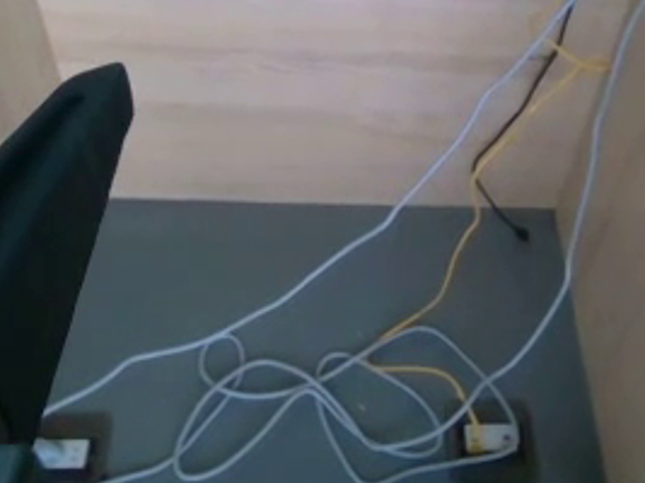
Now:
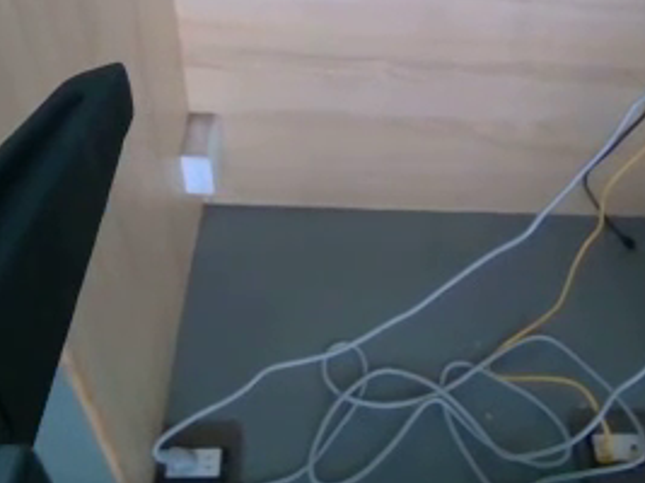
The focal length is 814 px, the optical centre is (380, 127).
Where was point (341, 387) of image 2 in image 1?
[215, 378]
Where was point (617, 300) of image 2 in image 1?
[504, 292]
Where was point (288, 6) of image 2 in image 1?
out of view
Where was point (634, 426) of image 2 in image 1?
[507, 416]
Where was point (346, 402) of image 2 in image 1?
[218, 393]
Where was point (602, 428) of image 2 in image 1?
[470, 418]
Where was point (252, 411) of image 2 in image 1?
[118, 402]
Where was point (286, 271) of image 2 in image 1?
[172, 263]
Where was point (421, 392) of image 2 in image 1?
[294, 383]
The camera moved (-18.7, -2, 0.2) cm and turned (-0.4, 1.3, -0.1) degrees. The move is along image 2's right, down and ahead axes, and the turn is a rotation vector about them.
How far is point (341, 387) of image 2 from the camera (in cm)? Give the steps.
In image 1: (215, 378)
Lens distortion: small
Corrected for the turn = (215, 378) rotated by (0.4, -1.3, 0.1) degrees = (196, 373)
Shift in x = 196 − 341 = -145 px
Pixels from centre = 196 − 380 = -184 px
Depth = (focal length × move right − pixels from centre × move ahead) ÷ shift = (814 × (-18.7) − (-184) × 0.2) ÷ (-145) = (-15221.8 − (-36.8)) ÷ (-145) = -15185 ÷ (-145) = 104.7 cm
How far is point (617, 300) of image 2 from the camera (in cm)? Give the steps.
In image 1: (504, 292)
Lens distortion: small
Corrected for the turn = (504, 292) rotated by (0.4, -1.3, 0.1) degrees = (485, 286)
Shift in x = 485 − 617 = -132 px
Pixels from centre = 485 − 380 = 105 px
Depth = (focal length × move right − pixels from centre × move ahead) ÷ shift = (814 × (-18.7) − 105 × 0.2) ÷ (-132) = (-15221.8 − 21) ÷ (-132) = -15242.8 ÷ (-132) = 115.5 cm
